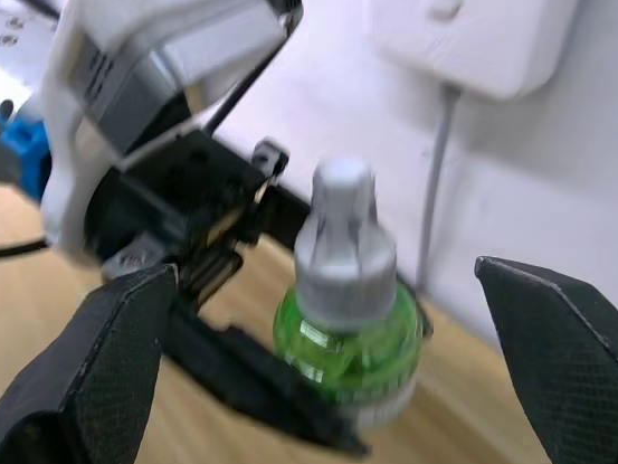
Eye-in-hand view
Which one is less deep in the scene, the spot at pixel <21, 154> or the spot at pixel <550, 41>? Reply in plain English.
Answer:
Weighing the spot at pixel <21, 154> against the spot at pixel <550, 41> for camera distance, the nearer is the spot at pixel <21, 154>.
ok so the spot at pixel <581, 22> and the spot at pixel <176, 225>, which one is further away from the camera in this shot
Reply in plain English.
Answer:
Of the pair the spot at pixel <581, 22> and the spot at pixel <176, 225>, the one farther out is the spot at pixel <581, 22>.
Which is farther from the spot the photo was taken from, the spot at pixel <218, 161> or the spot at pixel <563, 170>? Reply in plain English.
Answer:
Of the two, the spot at pixel <218, 161> and the spot at pixel <563, 170>, the farther is the spot at pixel <563, 170>.
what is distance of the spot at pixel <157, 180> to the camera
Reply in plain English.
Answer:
Measured from the camera, the spot at pixel <157, 180> is 13.8 centimeters away.
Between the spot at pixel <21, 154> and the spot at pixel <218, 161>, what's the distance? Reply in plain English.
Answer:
The distance from the spot at pixel <21, 154> to the spot at pixel <218, 161> is 6.5 centimeters.
